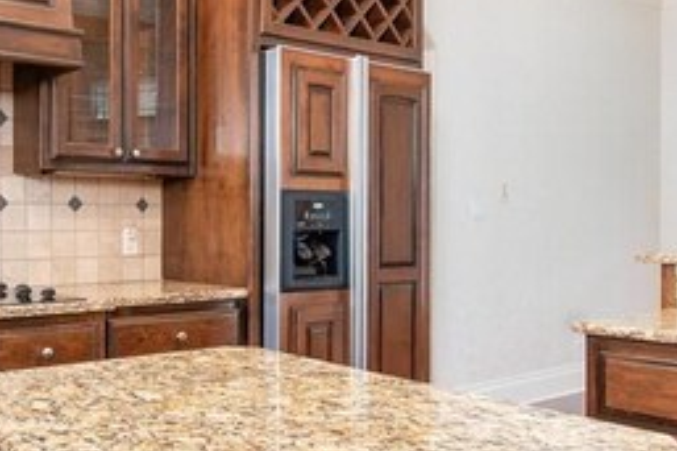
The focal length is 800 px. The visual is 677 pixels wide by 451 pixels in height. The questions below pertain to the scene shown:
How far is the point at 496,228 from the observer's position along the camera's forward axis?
16.5 ft

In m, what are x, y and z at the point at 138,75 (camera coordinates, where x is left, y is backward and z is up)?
(0.75, -2.95, 0.56)

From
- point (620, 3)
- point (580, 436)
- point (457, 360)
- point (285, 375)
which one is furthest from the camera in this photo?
point (620, 3)

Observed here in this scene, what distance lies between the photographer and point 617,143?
6.06 metres

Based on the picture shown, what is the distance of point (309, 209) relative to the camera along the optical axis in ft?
9.91

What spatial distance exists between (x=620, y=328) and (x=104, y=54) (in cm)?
188

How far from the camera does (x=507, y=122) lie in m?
5.13

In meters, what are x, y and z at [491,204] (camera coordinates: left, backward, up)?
(-0.82, -4.99, 0.11)

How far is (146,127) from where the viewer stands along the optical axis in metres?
2.97

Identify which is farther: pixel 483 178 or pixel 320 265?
pixel 483 178

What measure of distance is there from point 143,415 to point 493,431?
1.48ft

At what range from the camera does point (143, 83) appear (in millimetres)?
2979

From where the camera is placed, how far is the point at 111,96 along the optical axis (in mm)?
2863

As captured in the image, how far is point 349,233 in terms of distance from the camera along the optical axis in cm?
316

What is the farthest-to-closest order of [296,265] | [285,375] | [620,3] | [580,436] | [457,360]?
[620,3] → [457,360] → [296,265] → [285,375] → [580,436]

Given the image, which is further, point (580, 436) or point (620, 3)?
point (620, 3)

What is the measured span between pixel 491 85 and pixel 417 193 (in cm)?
179

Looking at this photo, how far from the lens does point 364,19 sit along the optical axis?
3.40m

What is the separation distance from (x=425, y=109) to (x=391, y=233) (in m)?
0.54

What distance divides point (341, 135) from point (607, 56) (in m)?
3.40

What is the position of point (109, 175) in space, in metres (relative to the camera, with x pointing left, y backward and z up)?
(0.88, -2.99, 0.20)

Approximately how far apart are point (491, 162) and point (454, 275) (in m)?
0.73
